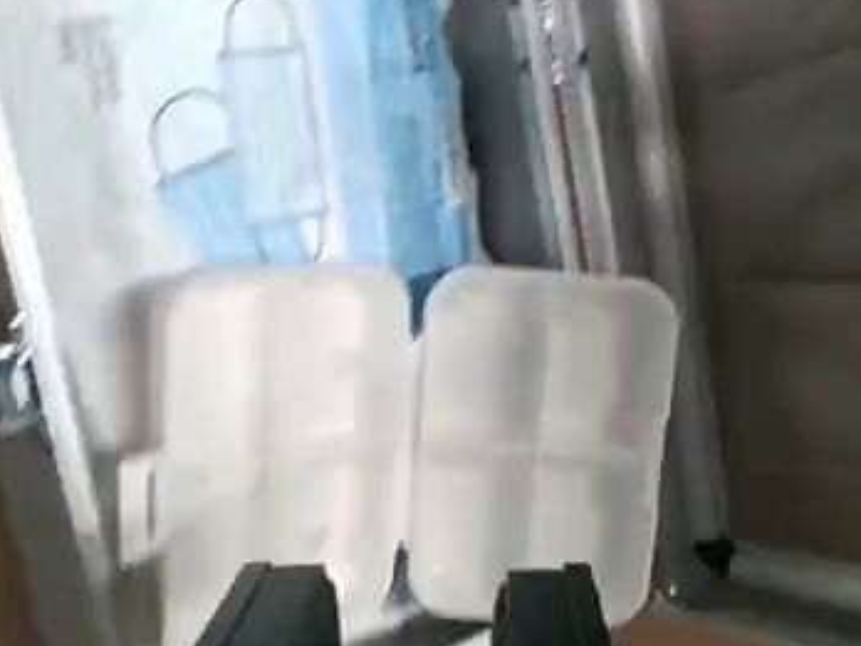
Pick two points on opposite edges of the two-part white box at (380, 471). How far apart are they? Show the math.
Actual span ~ 15.0 cm
Endpoints: (119, 471), (659, 471)
Span in pixels = 659 - 119 = 540 px
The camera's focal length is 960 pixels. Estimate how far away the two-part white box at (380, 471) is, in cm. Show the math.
Distance = focal length * actual span / span in pixels = 960 * 15.0 / 540 = 26.7 cm
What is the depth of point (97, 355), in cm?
23.7
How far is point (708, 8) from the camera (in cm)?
28.2
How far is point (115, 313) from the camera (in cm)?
24.4
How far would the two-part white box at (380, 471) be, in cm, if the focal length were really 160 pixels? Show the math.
Distance = focal length * actual span / span in pixels = 160 * 15.0 / 540 = 4.4 cm
